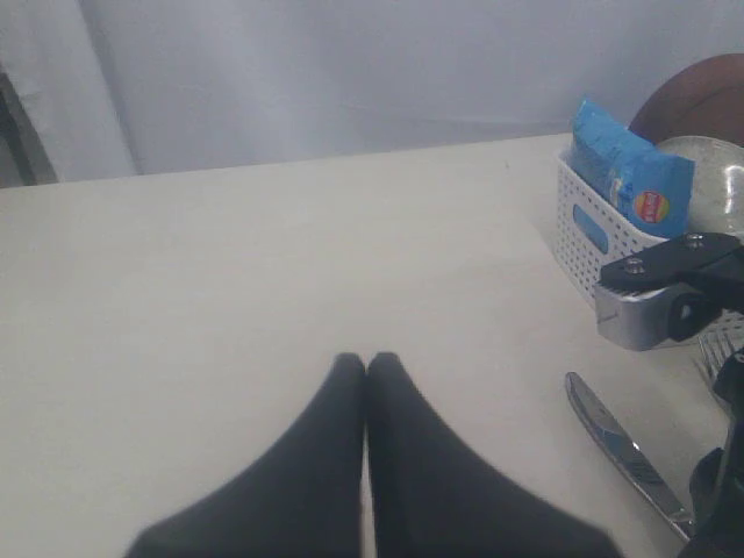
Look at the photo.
Prompt: quick check: the blue chip bag located at x=632, y=173 or the basket located at x=593, y=231 closer to cam?
Response: blue chip bag

Prompt: What does the blue chip bag located at x=632, y=173 measure lengthwise in cm? Number only.
Response: 9

Prompt: Report the point-to-point distance between the blue chip bag located at x=632, y=173 and the pale round dish located at x=714, y=185. I need it in cm. Number only.
Response: 6

